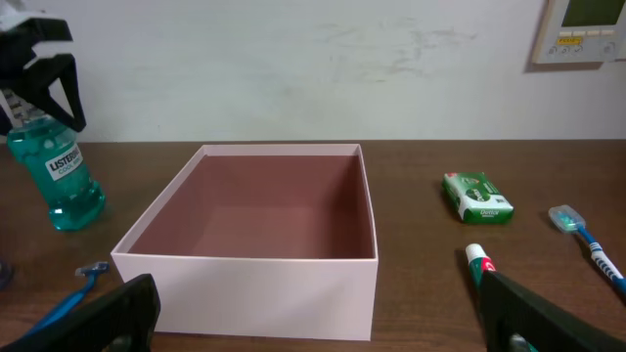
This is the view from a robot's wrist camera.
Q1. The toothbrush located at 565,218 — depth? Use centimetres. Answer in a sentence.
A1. The toothbrush located at 565,218 appears at a camera distance of 37.0 cm.

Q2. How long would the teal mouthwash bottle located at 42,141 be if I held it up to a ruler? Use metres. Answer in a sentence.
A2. The span of the teal mouthwash bottle located at 42,141 along its longest direction is 0.143 m.

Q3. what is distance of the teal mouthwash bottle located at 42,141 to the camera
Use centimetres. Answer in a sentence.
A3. From the viewpoint of this photo, the teal mouthwash bottle located at 42,141 is 35.6 cm away.

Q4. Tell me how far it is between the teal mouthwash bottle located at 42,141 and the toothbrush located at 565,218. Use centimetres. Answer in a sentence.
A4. The distance of the teal mouthwash bottle located at 42,141 from the toothbrush located at 565,218 is about 61.1 cm.

